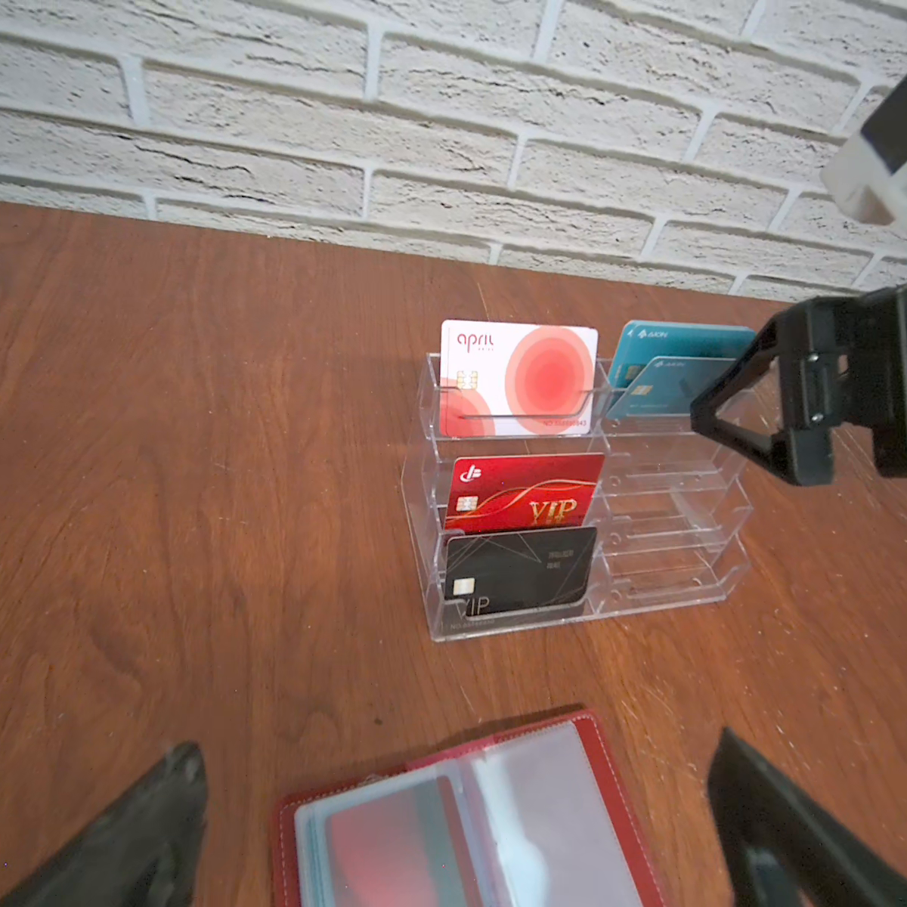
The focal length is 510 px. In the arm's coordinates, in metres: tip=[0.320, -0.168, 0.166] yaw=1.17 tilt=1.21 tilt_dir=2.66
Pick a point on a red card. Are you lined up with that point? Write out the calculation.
Red card: pixel (390, 843)
Where the gripper would land if lowered vertically: (372, 866)
Gap right in the image: about 0.006 m
Gap up in the image: about 0.007 m
Image right, in the arm's axes = (cos(yaw), sin(yaw)) = (cos(1.17), sin(1.17)) = (0.390, 0.921)
Image up, in the arm's axes = (-sin(yaw), cos(yaw)) = (-0.921, 0.390)
Move = gap right * image right + gap up * image up = 0.006 * (0.390, 0.921) + 0.007 * (-0.921, 0.390) = (-0.004, 0.008) m
Goal = tip + move = (0.320, -0.168) + (-0.004, 0.008) = (0.316, -0.160) m
Distance to move = sqrt((-0.004)^2 + 0.008^2) = 0.009 m
Lined up (within 0.02 m)? 0.009 < 0.02, so yes
